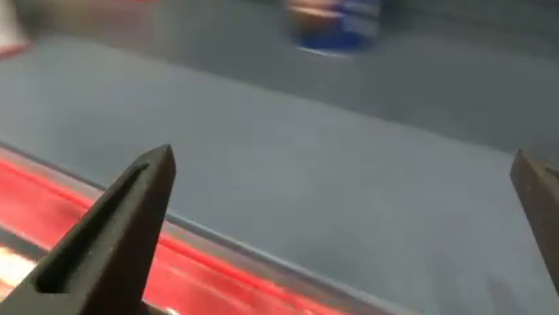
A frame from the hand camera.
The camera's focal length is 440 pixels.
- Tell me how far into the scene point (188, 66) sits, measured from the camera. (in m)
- 0.358 metres.
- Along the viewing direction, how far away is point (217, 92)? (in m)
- 0.324 metres.
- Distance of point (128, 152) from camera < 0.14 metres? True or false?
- False.
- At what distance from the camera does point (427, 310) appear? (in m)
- 0.183 metres.
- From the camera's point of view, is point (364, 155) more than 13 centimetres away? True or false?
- True.
